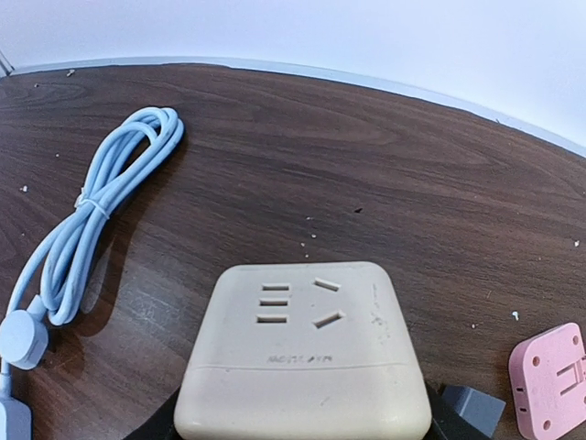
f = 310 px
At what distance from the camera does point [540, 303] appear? 15.3 centimeters
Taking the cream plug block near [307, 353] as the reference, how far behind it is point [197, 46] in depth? 21.7 centimeters
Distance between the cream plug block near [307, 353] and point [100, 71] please 38.6 centimeters
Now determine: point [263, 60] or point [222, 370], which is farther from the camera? Point [263, 60]
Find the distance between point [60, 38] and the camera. 30.6 centimeters
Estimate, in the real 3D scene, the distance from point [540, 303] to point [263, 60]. 30.4 centimeters
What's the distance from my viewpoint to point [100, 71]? 29.1 centimeters
